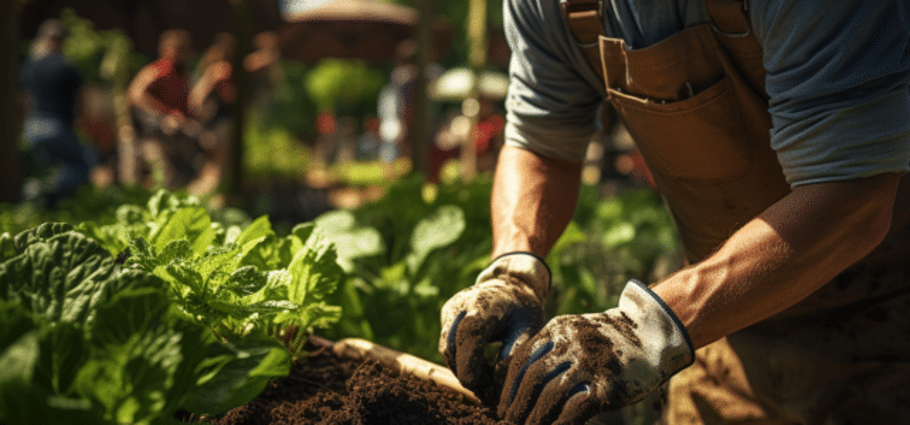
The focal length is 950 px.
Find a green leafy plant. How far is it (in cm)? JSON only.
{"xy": [230, 269], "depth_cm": 107.2}
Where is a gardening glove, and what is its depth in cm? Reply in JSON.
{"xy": [493, 319], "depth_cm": 110.6}
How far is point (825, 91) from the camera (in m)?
0.980
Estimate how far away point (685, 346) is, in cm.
100.0
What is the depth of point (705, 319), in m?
1.001
